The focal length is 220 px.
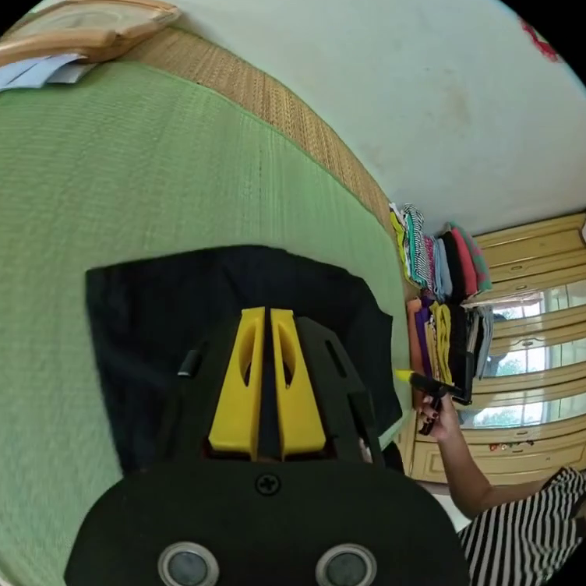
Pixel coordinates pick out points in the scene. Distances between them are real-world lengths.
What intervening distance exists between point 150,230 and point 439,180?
4.614 ft

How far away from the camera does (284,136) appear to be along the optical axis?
1.599 ft

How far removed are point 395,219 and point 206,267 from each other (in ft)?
3.801

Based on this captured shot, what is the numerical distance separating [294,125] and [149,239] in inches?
22.57

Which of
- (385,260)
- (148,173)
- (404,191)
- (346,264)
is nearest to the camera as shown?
(148,173)

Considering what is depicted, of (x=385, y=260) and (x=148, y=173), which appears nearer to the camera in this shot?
(x=148, y=173)

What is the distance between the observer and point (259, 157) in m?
0.399

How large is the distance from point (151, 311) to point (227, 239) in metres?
0.150

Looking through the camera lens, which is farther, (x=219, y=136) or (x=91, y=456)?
(x=219, y=136)

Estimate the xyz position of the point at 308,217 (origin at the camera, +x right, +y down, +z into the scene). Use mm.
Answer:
(37, -167, 474)

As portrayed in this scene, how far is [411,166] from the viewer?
96.2cm

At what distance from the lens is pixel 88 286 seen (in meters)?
0.159

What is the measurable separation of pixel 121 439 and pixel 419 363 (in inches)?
41.84

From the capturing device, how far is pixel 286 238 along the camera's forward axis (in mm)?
400

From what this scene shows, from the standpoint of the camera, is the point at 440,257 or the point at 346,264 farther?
the point at 440,257

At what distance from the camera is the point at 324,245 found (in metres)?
0.497

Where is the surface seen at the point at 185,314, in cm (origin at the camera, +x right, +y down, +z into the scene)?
(-11.8, 2.2, 22.4)

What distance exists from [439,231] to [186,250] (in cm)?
187.9

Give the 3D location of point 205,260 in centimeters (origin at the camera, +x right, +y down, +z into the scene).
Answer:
(-10.8, -4.2, 25.9)

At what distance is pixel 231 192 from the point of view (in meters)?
0.327

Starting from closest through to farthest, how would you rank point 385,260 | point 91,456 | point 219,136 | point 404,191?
point 91,456 → point 219,136 → point 385,260 → point 404,191

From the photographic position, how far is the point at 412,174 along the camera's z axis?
1.019 metres

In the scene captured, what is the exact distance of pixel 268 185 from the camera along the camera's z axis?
397mm
